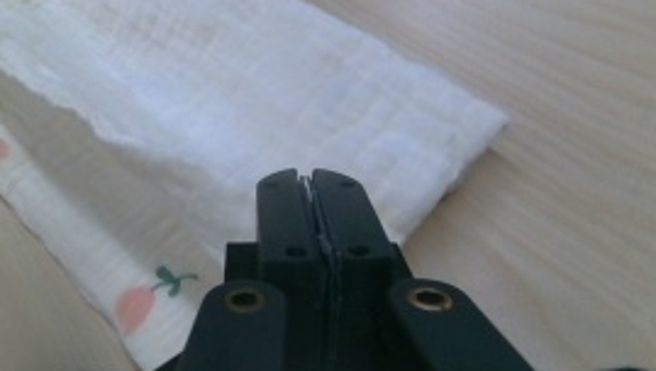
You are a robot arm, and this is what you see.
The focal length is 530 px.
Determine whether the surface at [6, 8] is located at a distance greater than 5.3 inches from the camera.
Yes.
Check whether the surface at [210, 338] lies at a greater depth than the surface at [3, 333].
No.
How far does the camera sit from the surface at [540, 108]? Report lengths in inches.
7.9
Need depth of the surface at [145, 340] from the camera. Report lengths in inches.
6.0
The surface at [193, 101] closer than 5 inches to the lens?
No.
